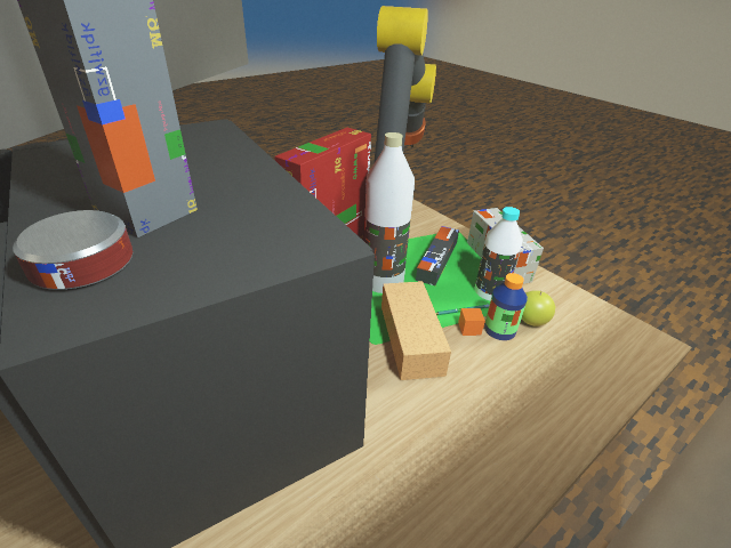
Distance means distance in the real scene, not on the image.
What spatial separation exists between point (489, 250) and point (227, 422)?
1.904 feet

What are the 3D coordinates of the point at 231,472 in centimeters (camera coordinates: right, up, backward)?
(-15.1, -22.2, -49.8)

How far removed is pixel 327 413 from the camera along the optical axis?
0.54 m

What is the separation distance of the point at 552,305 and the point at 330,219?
51.3cm

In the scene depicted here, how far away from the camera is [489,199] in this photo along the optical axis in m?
2.72

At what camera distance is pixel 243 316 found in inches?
15.38

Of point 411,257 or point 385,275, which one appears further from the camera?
point 411,257

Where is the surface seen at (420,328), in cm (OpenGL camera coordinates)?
(9.2, -9.0, -74.1)

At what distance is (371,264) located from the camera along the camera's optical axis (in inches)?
17.36

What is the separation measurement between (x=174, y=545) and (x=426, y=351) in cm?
41.5

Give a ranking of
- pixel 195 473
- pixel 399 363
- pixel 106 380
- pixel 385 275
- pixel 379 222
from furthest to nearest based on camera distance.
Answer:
pixel 385 275, pixel 379 222, pixel 399 363, pixel 195 473, pixel 106 380

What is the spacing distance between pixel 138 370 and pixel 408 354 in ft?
1.37

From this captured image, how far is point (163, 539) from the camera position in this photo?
0.50 meters

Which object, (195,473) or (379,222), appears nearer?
(195,473)

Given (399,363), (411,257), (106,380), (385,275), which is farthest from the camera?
(411,257)

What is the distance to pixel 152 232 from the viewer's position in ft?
1.49

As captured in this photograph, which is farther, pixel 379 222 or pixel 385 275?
pixel 385 275

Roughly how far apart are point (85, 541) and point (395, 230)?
0.63m

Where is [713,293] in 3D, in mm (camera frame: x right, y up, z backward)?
(1579, -91, -2016)

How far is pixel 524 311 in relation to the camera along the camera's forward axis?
2.691 ft

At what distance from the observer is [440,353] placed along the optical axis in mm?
699

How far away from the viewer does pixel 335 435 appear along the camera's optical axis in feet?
1.88

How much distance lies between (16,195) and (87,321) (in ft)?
0.90
